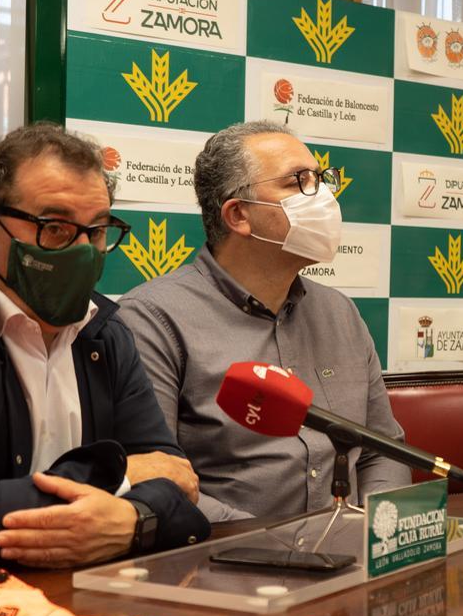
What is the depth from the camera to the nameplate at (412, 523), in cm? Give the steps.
Edges: (446, 481), (368, 577)
Physical size across the view ≈ 15.1 cm
Size in pixels = √((446 - 368)² + (577 - 481)²) = 124 px
Focal length ≈ 1180 px
Distance = focal length × physical size / size in pixels = 1180 × 15.1 / 124 = 143.7 cm
